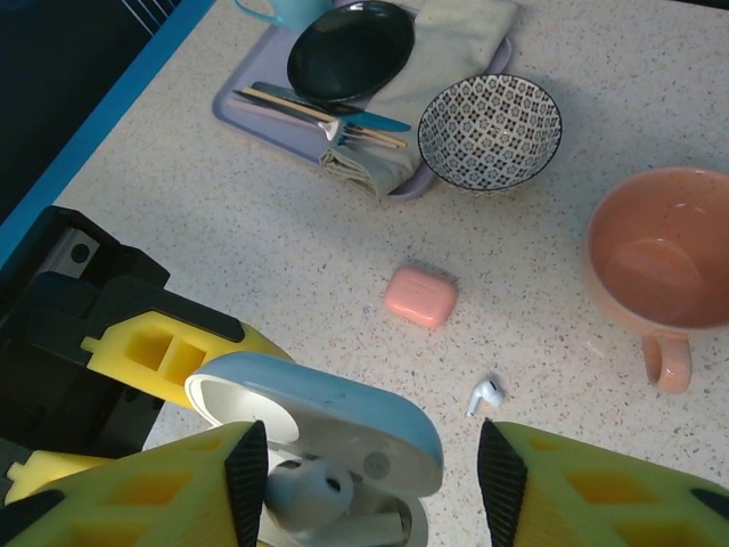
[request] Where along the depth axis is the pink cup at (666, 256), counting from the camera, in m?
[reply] 0.351 m.
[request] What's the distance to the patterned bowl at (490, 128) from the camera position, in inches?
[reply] 16.5 in.
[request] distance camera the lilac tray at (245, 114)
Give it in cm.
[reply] 53.5 cm.
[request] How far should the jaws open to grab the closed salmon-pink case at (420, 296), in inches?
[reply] 2.3 in.
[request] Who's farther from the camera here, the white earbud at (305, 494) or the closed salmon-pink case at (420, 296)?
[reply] The closed salmon-pink case.
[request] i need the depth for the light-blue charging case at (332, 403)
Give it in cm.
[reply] 9.0 cm.
